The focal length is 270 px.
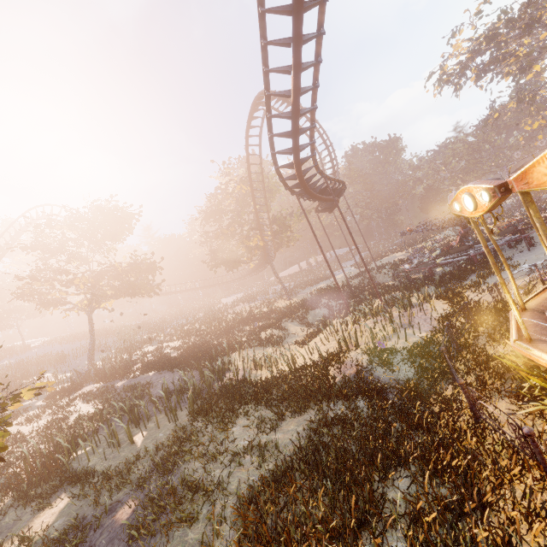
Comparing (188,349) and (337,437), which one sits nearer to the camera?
(337,437)

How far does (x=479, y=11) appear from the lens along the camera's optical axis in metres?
32.9

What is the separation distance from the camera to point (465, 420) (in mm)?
7059

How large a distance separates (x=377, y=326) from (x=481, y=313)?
15.6ft

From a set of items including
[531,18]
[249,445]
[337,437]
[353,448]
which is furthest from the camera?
[531,18]

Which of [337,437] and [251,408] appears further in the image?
[251,408]

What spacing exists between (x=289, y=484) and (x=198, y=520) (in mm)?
1990

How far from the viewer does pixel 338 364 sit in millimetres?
11086

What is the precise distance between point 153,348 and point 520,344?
30789mm

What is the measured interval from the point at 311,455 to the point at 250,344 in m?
15.1

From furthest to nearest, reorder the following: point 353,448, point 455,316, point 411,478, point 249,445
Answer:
point 455,316, point 249,445, point 353,448, point 411,478

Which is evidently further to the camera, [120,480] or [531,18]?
[531,18]

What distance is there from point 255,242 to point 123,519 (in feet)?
96.6

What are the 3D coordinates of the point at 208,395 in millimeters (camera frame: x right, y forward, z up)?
(-2844, 12055, -5368)

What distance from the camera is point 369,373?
32.6 feet

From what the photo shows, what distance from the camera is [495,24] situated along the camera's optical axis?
1315 inches

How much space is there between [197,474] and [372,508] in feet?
13.5

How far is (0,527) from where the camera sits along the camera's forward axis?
7.72 metres

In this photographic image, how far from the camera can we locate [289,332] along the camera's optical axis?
74.7 ft

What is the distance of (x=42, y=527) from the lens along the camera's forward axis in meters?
7.27

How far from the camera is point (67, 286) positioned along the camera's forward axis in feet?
73.0

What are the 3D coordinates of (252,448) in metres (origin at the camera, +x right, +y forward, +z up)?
(-0.59, 7.73, -4.94)

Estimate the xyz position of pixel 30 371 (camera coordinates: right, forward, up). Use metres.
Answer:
(-25.82, 29.05, -10.39)
